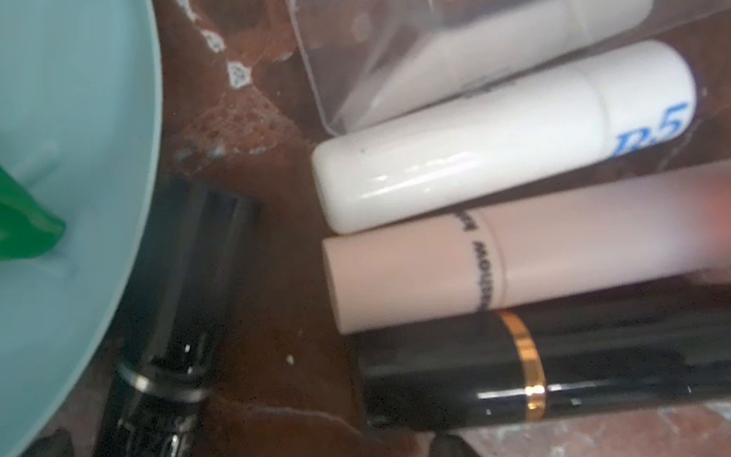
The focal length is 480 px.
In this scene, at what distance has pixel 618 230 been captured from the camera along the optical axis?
0.336 feet

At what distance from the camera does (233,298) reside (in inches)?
3.64

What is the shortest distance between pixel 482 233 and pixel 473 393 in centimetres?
2.8

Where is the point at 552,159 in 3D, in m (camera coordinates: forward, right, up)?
(0.100, 0.033, 0.012)

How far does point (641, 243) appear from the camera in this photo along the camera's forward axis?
0.339 ft

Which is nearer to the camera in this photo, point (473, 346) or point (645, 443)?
point (473, 346)

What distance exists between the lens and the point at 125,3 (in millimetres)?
93

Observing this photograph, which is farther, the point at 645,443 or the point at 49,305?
the point at 645,443

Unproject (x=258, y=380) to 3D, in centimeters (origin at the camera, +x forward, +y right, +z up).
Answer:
(10.7, -2.5, -3.2)

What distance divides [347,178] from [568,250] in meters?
0.042

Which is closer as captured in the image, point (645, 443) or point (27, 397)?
point (27, 397)

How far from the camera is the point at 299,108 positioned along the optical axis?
0.351 feet

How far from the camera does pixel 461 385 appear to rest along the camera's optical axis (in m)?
0.097

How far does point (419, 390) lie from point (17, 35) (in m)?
0.113

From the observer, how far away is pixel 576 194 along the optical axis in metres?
0.104

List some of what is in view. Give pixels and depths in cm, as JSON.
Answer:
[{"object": "silver-banded lipstick", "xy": [158, 373], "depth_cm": 8.5}]

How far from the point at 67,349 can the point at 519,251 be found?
0.091 meters

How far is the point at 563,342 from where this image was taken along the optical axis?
10.0 centimetres
